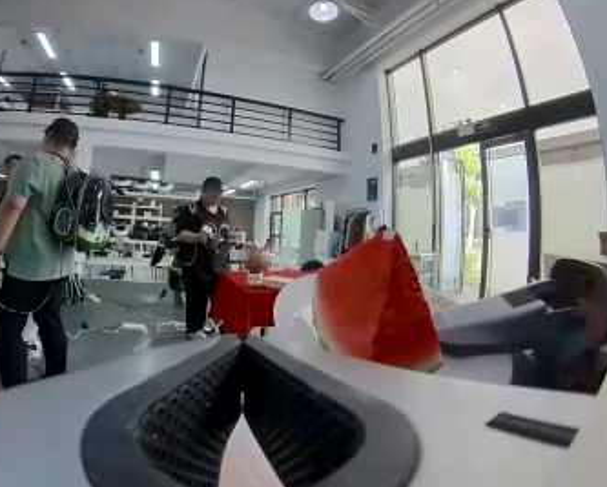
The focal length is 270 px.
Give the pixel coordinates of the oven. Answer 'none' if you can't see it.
none
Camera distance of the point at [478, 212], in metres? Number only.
4.08
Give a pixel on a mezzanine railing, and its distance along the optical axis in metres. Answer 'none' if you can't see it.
[152, 103], 4.22 m
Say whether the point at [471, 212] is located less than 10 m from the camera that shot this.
yep
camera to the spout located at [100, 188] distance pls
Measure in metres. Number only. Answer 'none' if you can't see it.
none
